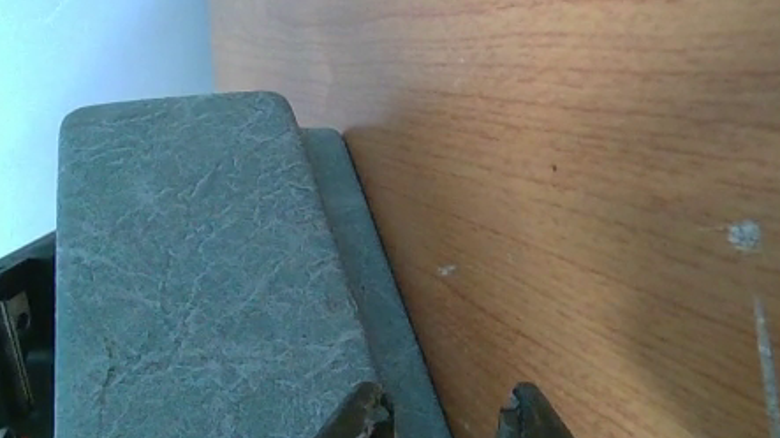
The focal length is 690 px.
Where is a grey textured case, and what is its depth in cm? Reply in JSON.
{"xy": [228, 291], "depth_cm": 15.6}
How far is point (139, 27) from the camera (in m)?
0.67
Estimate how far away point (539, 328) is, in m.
0.12
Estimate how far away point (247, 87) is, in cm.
43.0
